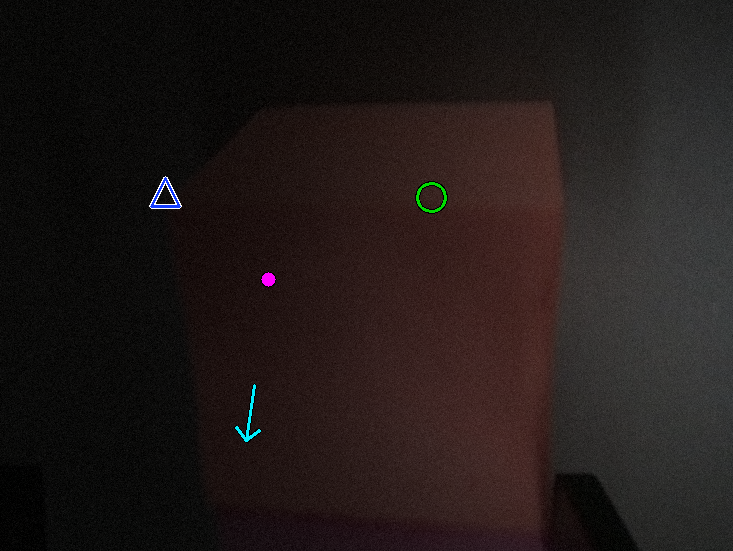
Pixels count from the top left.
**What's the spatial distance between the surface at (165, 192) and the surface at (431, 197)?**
That's roughly 3.7 inches.

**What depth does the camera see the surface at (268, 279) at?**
About 5.2 inches from the camera.

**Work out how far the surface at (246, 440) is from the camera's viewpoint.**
5.7 inches, roughly.

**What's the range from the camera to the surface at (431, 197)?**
4.9 inches from the camera.

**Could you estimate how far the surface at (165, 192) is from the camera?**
7.9 inches or so.

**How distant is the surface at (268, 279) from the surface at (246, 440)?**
1.2 inches or so.

